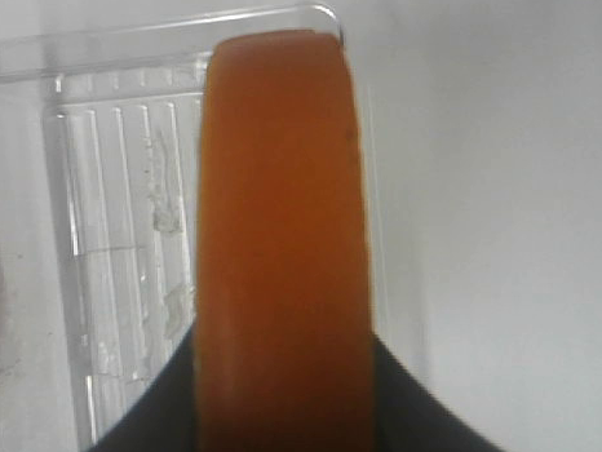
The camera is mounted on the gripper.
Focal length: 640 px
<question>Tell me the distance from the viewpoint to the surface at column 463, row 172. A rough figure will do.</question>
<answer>Roughly 222 mm.</answer>
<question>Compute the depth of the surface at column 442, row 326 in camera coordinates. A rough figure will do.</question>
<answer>Roughly 232 mm.</answer>
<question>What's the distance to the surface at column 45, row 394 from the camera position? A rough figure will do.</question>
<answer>Roughly 264 mm.</answer>
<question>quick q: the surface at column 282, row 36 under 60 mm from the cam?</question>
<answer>No.</answer>
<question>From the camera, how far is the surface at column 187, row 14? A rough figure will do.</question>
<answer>Roughly 229 mm.</answer>
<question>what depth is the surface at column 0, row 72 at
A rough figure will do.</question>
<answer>Roughly 247 mm.</answer>
